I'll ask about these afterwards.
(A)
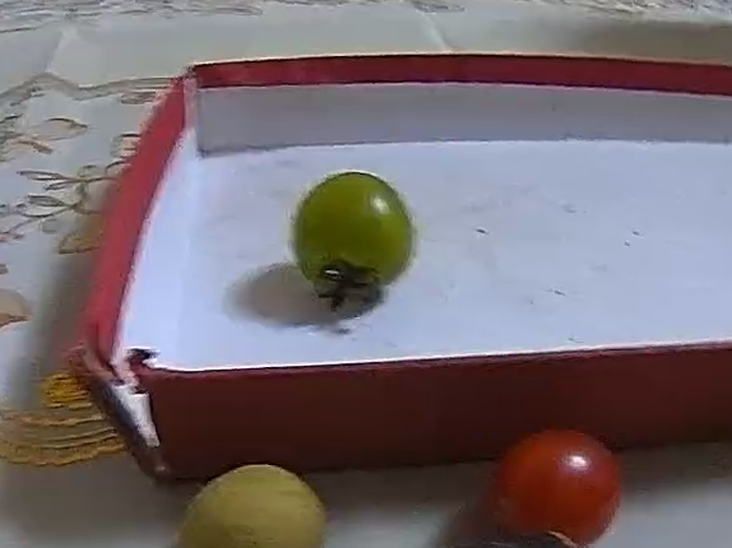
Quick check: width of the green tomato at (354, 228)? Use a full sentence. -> A grasp on the green tomato at (354, 228) requires a jaw opening of about 35 millimetres.
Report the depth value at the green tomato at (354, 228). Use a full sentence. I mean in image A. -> Looking through the camera, the green tomato at (354, 228) is about 251 millimetres away.
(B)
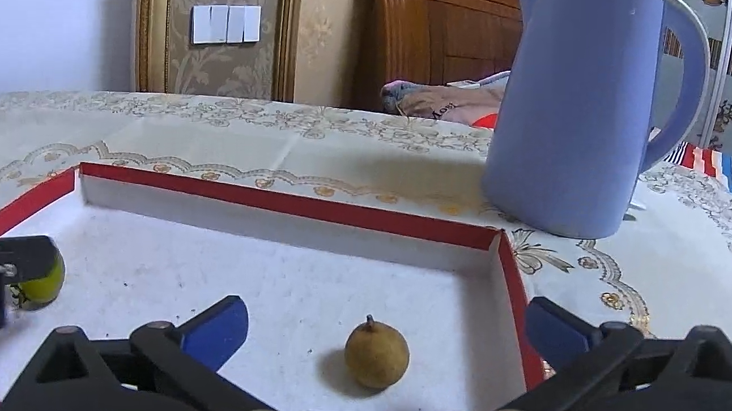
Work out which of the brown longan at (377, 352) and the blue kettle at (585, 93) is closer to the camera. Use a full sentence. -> Between the brown longan at (377, 352) and the blue kettle at (585, 93), the lens is nearest to the brown longan.
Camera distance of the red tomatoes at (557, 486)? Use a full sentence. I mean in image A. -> The camera depth at the red tomatoes at (557, 486) is 183 millimetres.
